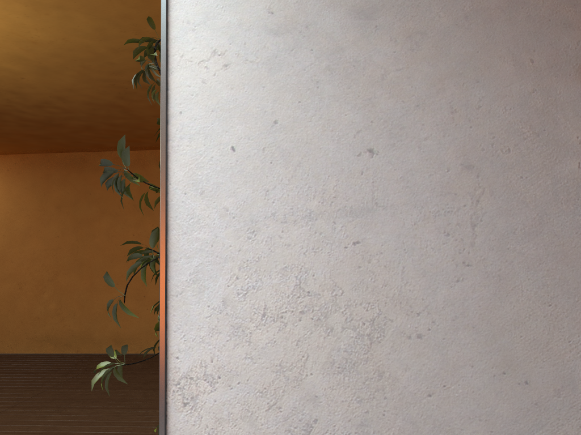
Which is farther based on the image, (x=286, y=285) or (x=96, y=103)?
(x=96, y=103)

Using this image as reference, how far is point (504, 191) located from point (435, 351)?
52 centimetres

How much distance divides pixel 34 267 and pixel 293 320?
23.4 feet

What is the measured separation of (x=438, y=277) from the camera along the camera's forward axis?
1509mm

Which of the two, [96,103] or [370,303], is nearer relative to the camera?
[370,303]

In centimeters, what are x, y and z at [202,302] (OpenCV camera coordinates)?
(-27, 26, 156)

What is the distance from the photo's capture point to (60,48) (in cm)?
383

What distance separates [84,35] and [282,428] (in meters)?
3.20

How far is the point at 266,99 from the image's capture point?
1588mm

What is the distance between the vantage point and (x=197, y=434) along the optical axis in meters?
1.53

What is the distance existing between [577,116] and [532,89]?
156 mm

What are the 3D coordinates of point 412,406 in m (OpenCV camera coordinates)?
(0.36, 0.56, 1.49)

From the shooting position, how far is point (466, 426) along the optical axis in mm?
1473

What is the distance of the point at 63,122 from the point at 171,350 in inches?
204

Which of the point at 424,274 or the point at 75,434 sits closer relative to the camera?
the point at 424,274

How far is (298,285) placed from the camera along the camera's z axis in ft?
5.05

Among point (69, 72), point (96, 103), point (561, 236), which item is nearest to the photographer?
point (561, 236)

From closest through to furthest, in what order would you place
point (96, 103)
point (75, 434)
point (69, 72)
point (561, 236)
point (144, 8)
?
point (561, 236)
point (144, 8)
point (75, 434)
point (69, 72)
point (96, 103)

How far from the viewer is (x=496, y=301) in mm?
1491

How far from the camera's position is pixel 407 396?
1.49 meters

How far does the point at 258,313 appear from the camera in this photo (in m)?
1.54

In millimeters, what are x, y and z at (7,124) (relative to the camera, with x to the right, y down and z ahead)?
(-3366, -1104, 5988)

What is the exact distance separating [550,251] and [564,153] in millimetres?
299
